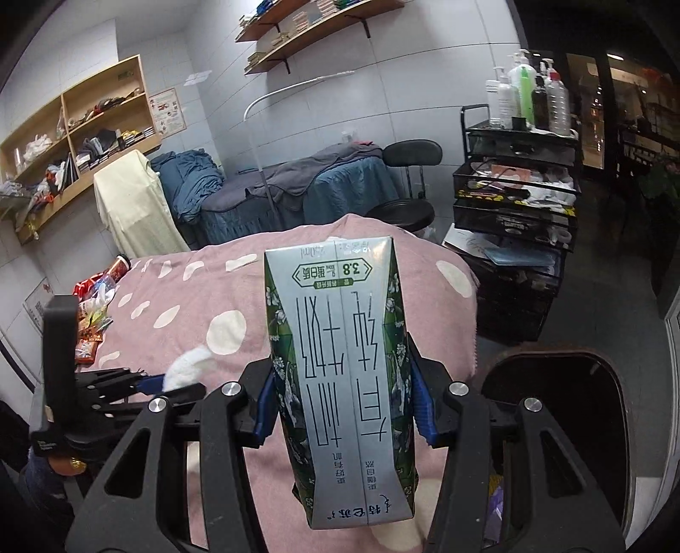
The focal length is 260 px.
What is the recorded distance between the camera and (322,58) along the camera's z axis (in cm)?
117.8

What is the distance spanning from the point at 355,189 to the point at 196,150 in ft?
7.26

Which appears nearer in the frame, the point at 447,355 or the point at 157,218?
the point at 447,355

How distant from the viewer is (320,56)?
3.861 feet

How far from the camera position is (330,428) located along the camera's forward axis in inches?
2.74

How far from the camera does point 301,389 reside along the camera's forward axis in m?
0.07

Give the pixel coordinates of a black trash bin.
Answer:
(565, 409)

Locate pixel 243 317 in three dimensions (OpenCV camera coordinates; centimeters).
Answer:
(-14.4, 5.9, 34.9)

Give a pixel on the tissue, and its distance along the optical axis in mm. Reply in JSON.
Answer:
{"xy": [187, 366], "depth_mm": 199}

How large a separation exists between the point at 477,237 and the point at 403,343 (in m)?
0.74

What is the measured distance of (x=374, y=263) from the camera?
0.253 ft

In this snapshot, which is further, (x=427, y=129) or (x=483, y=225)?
(x=427, y=129)

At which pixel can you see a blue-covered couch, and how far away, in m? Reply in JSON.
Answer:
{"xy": [298, 187], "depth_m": 0.972}

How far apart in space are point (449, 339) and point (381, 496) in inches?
8.09

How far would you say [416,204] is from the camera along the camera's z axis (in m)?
1.16

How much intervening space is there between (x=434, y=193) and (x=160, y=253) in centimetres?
172.4

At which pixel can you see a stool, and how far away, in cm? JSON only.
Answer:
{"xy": [404, 209], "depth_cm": 114.5}

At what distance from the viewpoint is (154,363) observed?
1.000 feet

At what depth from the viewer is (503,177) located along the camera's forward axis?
52.6 centimetres

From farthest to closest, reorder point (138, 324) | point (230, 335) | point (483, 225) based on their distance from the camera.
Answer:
point (483, 225) → point (138, 324) → point (230, 335)

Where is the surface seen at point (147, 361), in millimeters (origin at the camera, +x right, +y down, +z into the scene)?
(-316, 138, 313)

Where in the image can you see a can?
(117,269)
